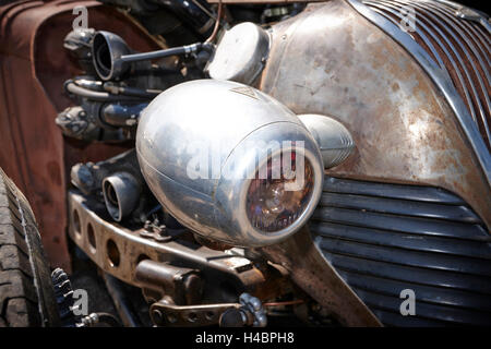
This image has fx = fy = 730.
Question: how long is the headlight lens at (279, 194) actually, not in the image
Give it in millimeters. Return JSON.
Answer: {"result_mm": 127}

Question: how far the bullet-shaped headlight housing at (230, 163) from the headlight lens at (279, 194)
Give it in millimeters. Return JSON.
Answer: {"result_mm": 102}

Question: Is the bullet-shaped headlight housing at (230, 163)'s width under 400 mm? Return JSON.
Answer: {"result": true}

